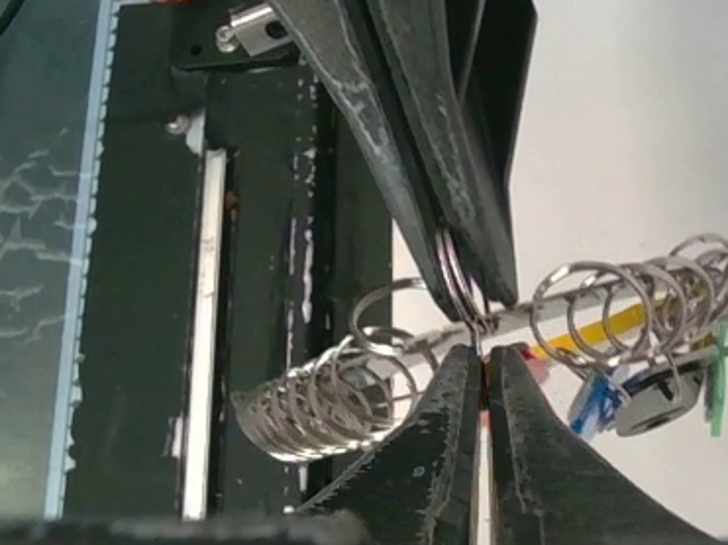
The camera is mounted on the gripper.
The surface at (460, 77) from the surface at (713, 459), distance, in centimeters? 26.9 cm
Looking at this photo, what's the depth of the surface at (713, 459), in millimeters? 352 mm
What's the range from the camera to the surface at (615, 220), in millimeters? 392 mm
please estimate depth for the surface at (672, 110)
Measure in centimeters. 39.9 cm
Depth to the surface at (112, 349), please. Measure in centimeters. 44.1 cm
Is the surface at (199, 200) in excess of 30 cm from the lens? Yes
